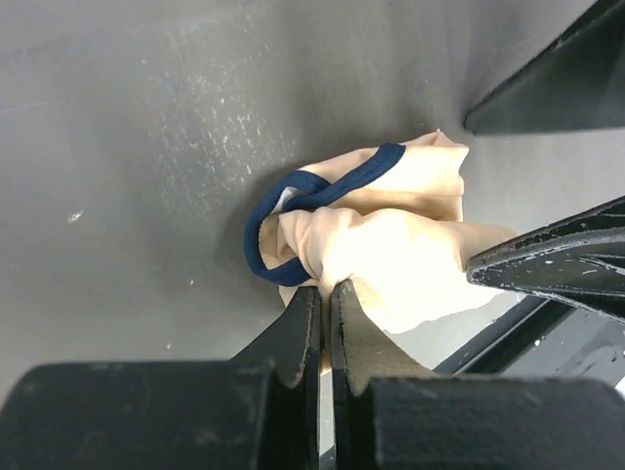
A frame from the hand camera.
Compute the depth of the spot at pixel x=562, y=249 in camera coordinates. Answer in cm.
11.7
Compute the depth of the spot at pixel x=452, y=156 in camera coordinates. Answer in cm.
15.3
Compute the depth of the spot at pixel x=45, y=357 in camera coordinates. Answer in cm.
12.4
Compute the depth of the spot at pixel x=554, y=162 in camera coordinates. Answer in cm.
23.3
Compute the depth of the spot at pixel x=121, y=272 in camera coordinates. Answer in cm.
12.9
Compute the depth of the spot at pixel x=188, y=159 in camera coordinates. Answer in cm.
13.0
